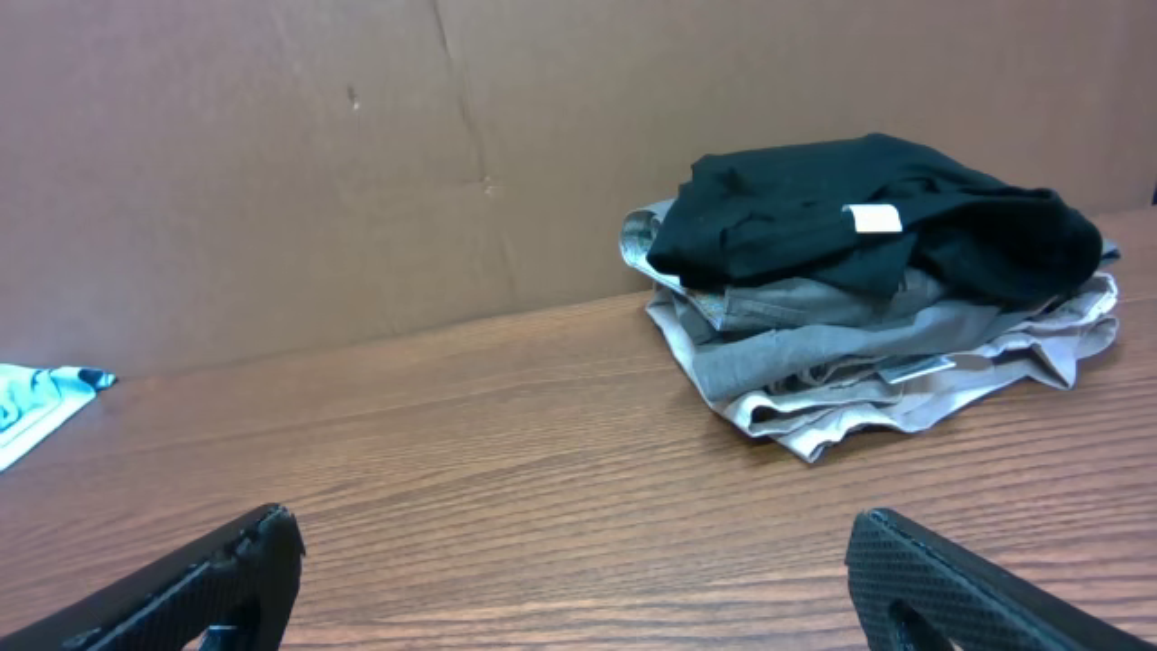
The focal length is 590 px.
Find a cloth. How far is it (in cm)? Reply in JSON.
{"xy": [46, 396], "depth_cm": 66.7}
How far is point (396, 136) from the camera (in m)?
0.570
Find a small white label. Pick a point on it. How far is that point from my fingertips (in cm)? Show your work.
Where the fingertips would meet: at (572, 538), depth ≈ 9.5 cm
Small white label: at (877, 216), depth ≈ 35.7 cm
Forward = object depth - fingertip depth = 35.7 - 9.5 = 26.2 cm
Right of the fingertips ≈ 18.6 cm
Down from the fingertips ≈ -10.0 cm
Straight-line distance = sqrt(forward^2 + right^2 + down^2) = sqrt(26.2^2 + 18.6^2 + (-10.0)^2) = 33.7 cm
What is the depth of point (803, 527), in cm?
31.3
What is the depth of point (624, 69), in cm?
54.6
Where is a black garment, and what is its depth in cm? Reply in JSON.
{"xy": [756, 228], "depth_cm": 36.8}
